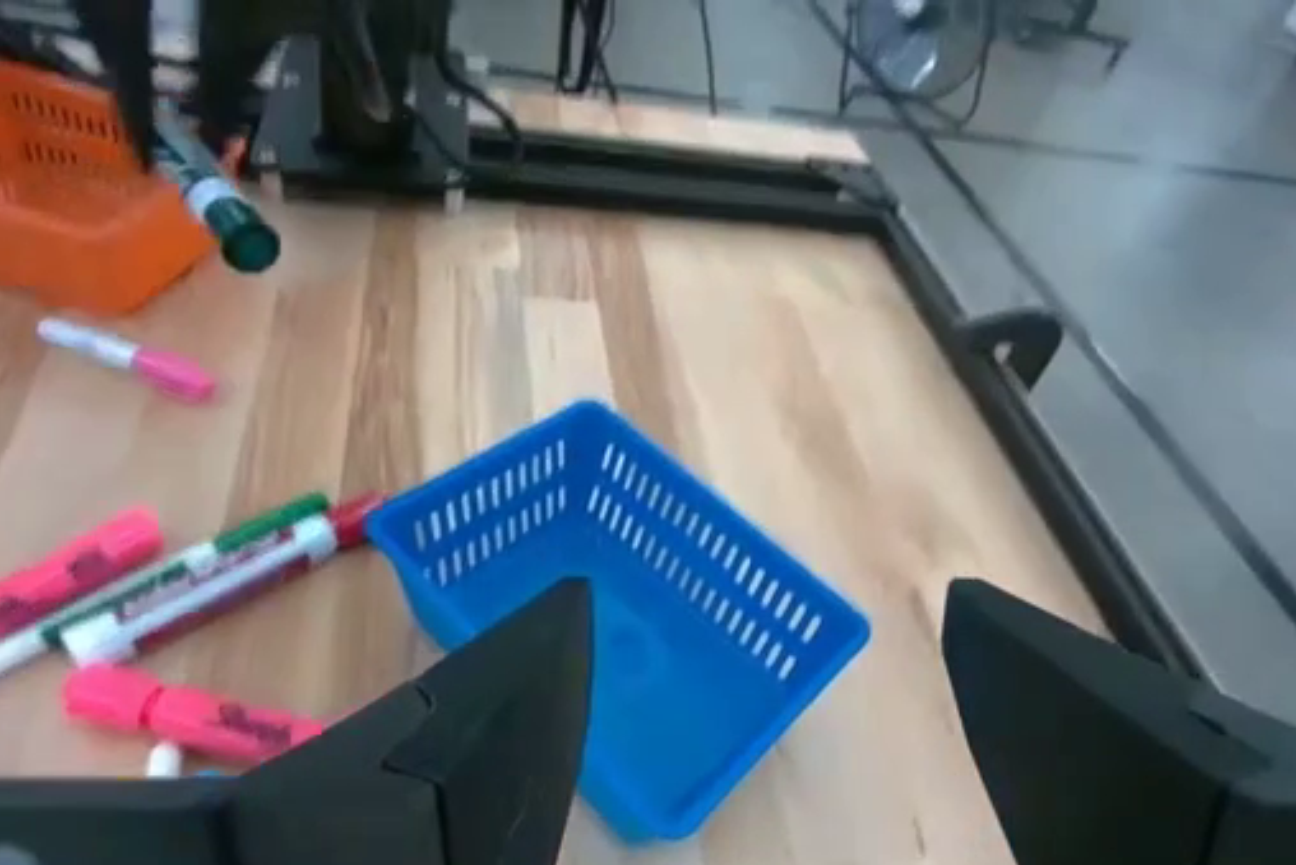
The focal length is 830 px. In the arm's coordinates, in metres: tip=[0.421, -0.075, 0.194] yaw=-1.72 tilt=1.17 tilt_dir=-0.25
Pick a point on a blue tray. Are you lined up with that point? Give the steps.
Blue tray: pixel (639, 616)
Going straight down, the gripper lands: below the image
Offset right in the image ≈ 0.017 m
Offset up in the image ≈ 0.140 m
Image right, in the arm's axes = (cos(yaw), sin(yaw)) = (cos(-1.72), sin(-1.72)) = (-0.149, -0.989)
Image up, in the arm's axes = (-sin(yaw), cos(yaw)) = (0.989, -0.149)
Move = offset right · image right + offset up · image up = 0.017 · (-0.149, -0.989) + 0.140 · (0.989, -0.149) = (0.136, -0.038) m
Target = tip + move = (0.421, -0.075) + (0.136, -0.038) = (0.557, -0.113) m
Length of the move = √(0.136² + (-0.038)²) = 0.141 m
Lined up (within 0.02 m)? 0.141 ≥ 0.02, so no
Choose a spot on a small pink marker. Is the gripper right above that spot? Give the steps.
Small pink marker: pixel (128, 358)
Going straight down, the gripper lands: below the image
Offset right in the image ≈ -0.228 m
Offset up in the image ≈ 0.238 m
Image right, in the arm's axes = (cos(yaw), sin(yaw)) = (cos(-1.72), sin(-1.72)) = (-0.149, -0.989)
Image up, in the arm's axes = (-sin(yaw), cos(yaw)) = (0.989, -0.149)
Move = offset right · image right + offset up · image up = -0.228 · (-0.149, -0.989) + 0.238 · (0.989, -0.149) = (0.269, 0.190) m
Target = tip + move = (0.421, -0.075) + (0.269, 0.190) = (0.690, 0.115) m
Length of the move = √(0.269² + 0.190²) = 0.329 m
Lined up (within 0.02 m)? 0.329 ≥ 0.02, so no
